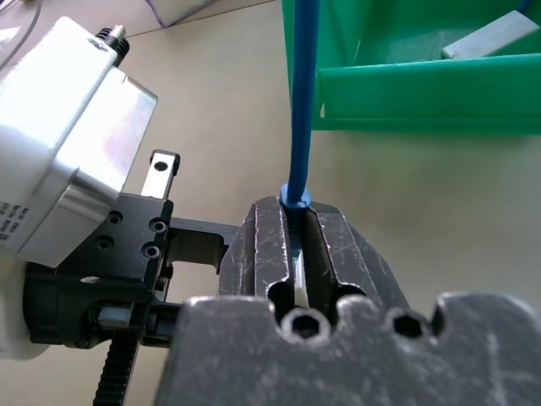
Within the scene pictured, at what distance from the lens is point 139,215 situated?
11.4cm

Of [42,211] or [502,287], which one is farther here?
[502,287]

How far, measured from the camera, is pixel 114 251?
0.339ft

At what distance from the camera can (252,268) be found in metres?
0.067

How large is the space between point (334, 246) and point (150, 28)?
331mm

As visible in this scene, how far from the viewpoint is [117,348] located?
4.52 inches

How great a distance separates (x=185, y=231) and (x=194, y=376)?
8.9 centimetres

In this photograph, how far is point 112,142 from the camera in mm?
81

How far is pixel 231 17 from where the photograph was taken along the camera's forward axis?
277mm

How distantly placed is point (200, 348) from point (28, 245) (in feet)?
0.187

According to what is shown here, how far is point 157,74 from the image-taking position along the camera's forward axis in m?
0.281

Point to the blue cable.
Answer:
(299, 101)

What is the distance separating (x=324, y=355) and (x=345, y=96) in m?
0.129

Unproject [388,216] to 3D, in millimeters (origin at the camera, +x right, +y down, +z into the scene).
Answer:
(55, 7, 150)

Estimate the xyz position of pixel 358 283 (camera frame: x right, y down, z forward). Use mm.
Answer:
(18, 16, 64)

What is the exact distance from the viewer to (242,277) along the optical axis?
0.065 m

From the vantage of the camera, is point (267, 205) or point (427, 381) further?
point (267, 205)

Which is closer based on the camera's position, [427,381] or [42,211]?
[427,381]
